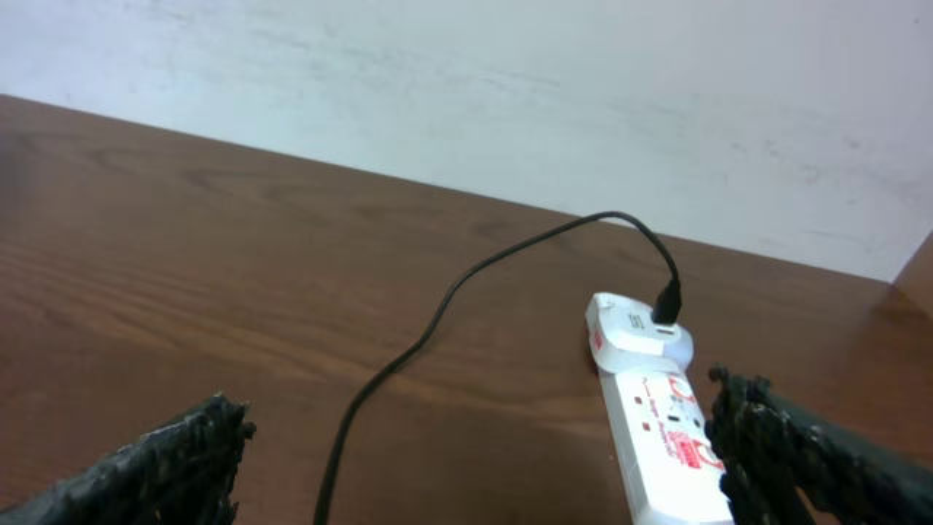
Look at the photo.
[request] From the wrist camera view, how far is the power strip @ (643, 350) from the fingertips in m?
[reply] 0.269
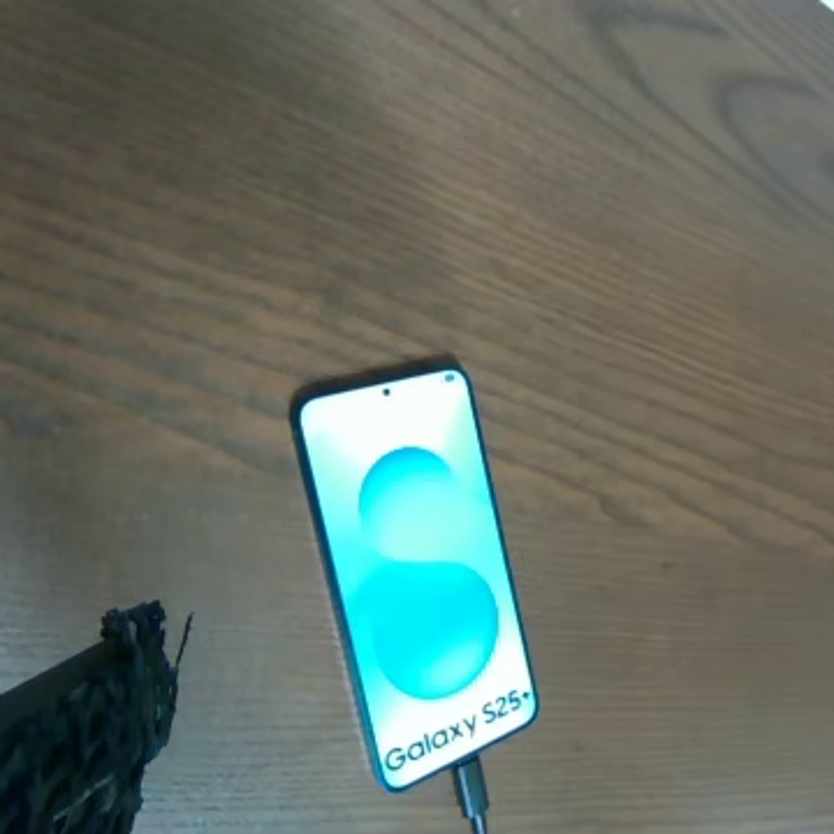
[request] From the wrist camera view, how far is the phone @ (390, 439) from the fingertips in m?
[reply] 0.205
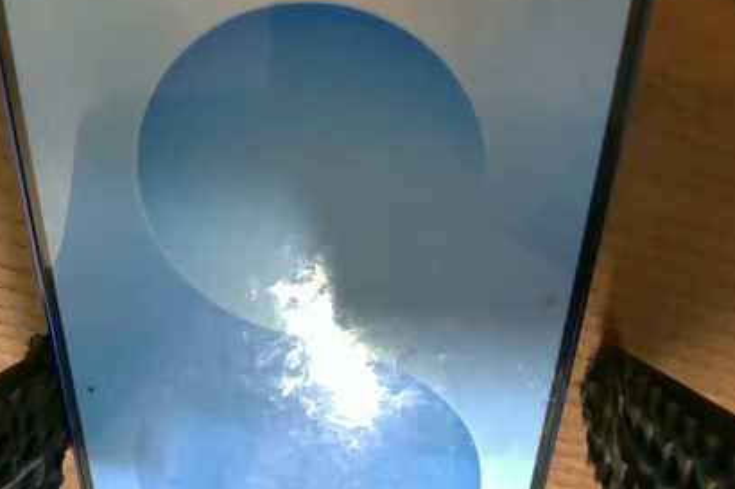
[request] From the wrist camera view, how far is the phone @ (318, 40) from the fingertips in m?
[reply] 0.056
